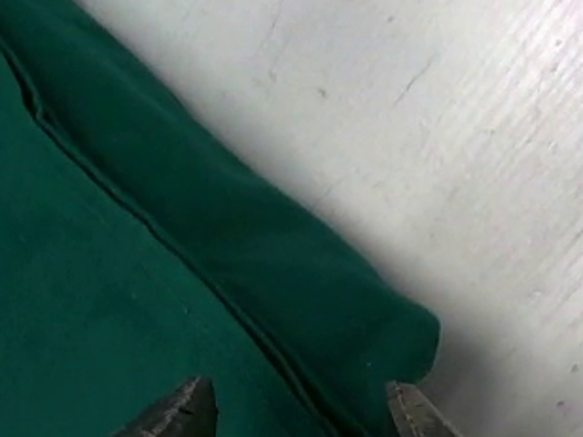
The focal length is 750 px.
- farther one between point 362,434 and point 74,118: point 74,118
- z offset point 205,4 from point 434,267: 6 centimeters
- distance from point 74,118 to point 460,127: 11 centimeters
